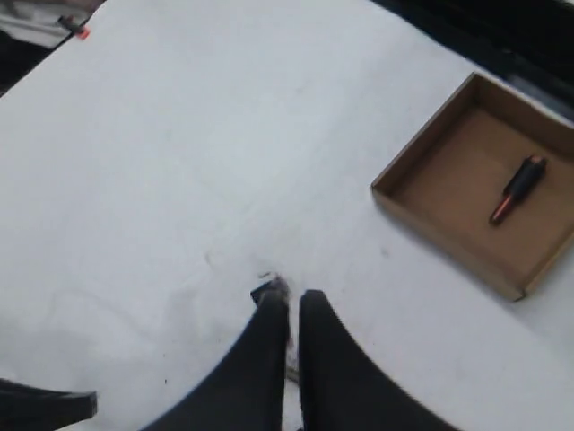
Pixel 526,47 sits 46 centimetres from the camera.
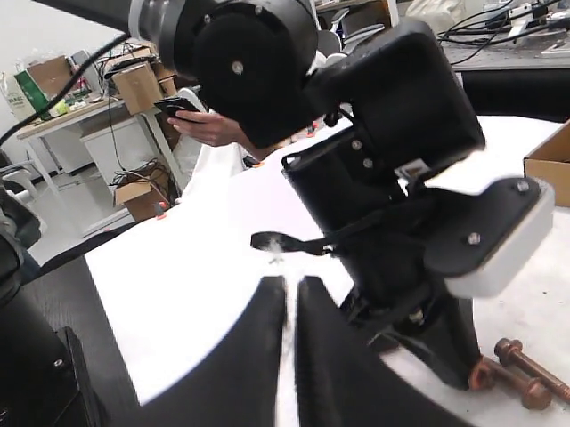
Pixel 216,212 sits 69 centimetres from the camera.
